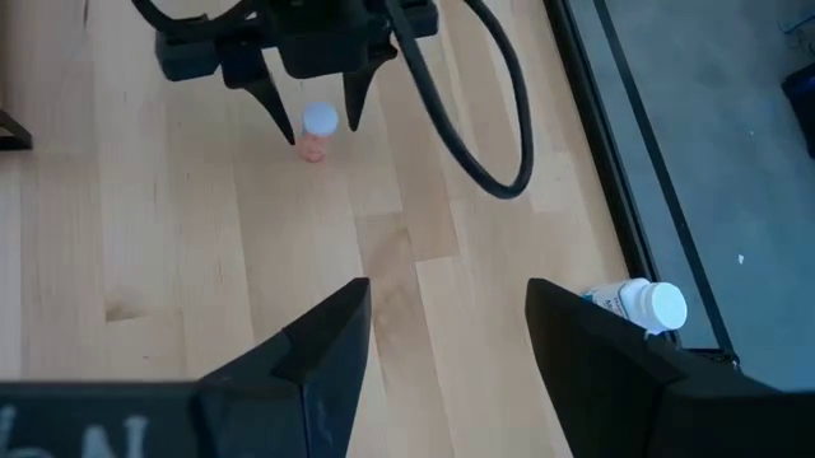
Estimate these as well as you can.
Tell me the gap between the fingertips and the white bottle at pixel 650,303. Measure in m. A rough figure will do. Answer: 0.31
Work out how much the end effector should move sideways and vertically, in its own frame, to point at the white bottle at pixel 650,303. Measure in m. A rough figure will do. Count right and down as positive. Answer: 0.19, 0.13
